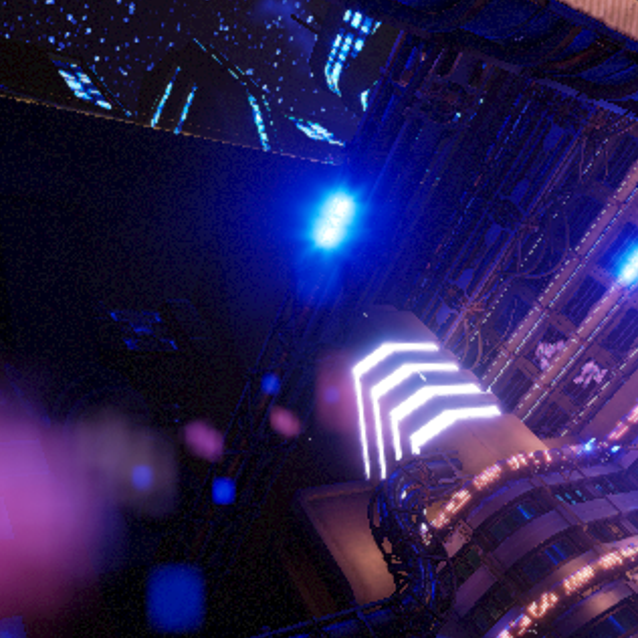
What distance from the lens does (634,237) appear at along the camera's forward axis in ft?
183

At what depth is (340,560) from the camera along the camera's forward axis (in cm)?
3960

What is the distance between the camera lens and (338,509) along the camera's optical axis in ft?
145

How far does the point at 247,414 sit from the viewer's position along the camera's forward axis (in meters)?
28.7

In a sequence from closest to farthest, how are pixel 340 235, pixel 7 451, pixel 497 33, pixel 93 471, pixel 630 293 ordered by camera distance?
pixel 497 33 < pixel 340 235 < pixel 7 451 < pixel 93 471 < pixel 630 293

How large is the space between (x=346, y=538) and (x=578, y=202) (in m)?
35.6

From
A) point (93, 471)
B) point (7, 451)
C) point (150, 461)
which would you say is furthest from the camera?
point (93, 471)

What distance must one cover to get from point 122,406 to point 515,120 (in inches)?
1532

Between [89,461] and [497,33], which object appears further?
[89,461]

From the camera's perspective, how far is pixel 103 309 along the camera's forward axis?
7394 centimetres

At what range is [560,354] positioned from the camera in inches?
2298

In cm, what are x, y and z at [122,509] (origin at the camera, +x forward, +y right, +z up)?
(4255, -1382, -1338)

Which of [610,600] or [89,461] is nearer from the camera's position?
[610,600]

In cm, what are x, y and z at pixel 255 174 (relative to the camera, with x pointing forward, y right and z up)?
(8271, -820, 1691)

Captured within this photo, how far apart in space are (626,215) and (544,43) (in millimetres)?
52369

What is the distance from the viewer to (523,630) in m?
36.2

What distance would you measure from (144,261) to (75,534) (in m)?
45.1

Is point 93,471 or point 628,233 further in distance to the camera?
point 628,233

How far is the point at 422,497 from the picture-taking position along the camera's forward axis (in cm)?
3756

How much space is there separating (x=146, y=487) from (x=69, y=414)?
1218cm

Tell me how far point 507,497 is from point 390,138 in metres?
25.1

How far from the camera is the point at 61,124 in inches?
2772

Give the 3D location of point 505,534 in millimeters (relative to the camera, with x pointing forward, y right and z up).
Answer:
(38892, 11222, -13193)
